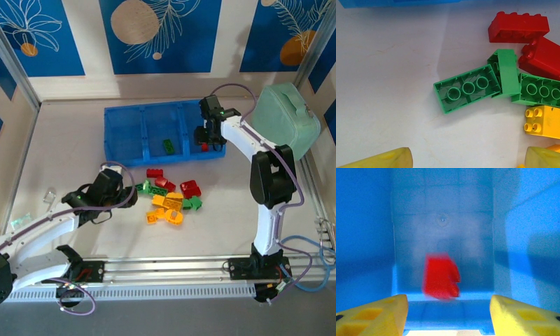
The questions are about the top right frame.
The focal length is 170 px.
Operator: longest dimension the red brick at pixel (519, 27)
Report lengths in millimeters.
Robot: The longest measurement of the red brick at pixel (519, 27) is around 69 mm.
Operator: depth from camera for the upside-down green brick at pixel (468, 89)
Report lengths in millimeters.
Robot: Relative to the camera, the upside-down green brick at pixel (468, 89) sits at a depth of 175 mm.
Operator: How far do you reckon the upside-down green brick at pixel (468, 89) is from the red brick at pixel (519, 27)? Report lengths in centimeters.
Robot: The upside-down green brick at pixel (468, 89) and the red brick at pixel (519, 27) are 9 cm apart.
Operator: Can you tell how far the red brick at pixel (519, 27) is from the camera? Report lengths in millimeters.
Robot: The camera is separated from the red brick at pixel (519, 27) by 186 mm.
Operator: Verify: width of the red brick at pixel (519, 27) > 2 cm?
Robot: yes
